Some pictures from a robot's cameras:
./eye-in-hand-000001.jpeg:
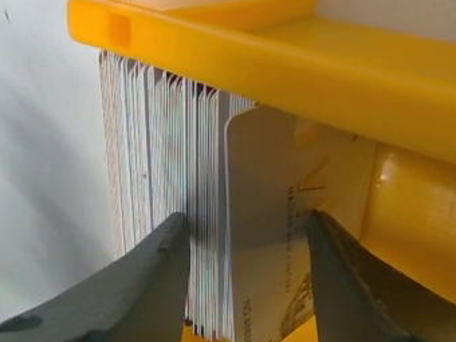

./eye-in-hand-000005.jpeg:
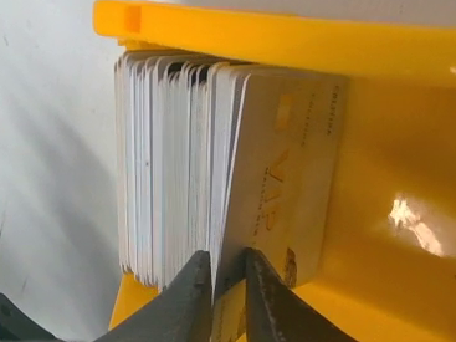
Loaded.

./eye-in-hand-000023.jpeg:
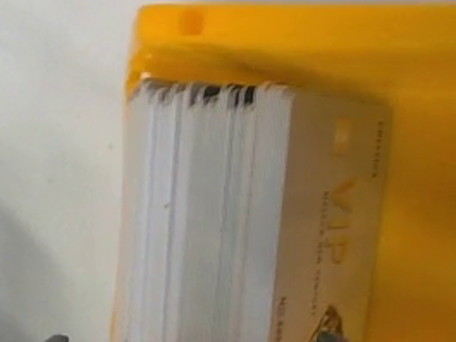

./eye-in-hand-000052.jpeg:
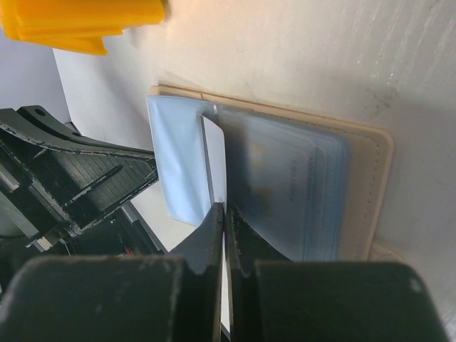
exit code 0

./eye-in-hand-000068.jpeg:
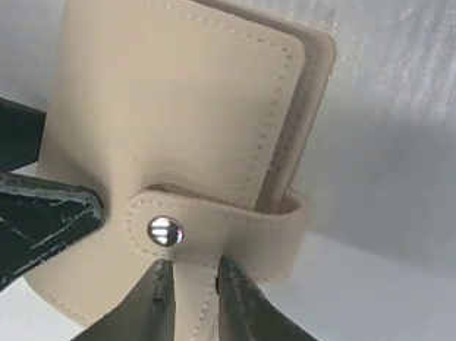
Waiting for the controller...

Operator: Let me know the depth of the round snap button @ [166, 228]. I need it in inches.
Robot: I'd estimate 6.0 inches.
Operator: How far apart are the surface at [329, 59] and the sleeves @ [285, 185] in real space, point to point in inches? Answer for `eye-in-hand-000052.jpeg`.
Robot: Straight line: 2.0 inches.
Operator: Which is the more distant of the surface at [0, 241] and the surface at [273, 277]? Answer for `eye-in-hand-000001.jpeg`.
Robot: The more distant is the surface at [0, 241].
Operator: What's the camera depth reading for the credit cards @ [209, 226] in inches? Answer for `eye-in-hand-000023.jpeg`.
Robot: 7.7 inches.
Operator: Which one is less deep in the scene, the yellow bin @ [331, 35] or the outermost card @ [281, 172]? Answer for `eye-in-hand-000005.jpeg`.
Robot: Going with the yellow bin.
